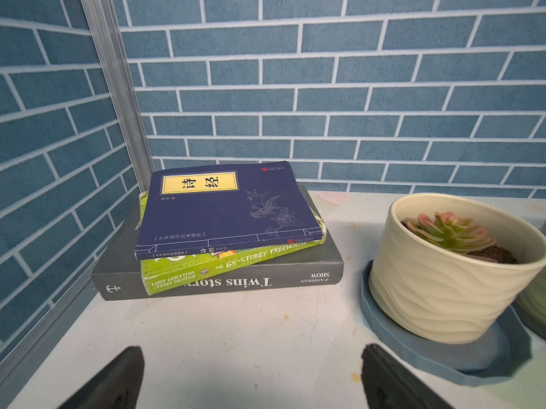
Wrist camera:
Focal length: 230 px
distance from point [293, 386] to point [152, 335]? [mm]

142 mm

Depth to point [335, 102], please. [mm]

428 mm

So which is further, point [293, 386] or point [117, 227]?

point [117, 227]

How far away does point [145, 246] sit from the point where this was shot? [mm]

208 mm

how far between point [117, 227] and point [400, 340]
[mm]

479 mm

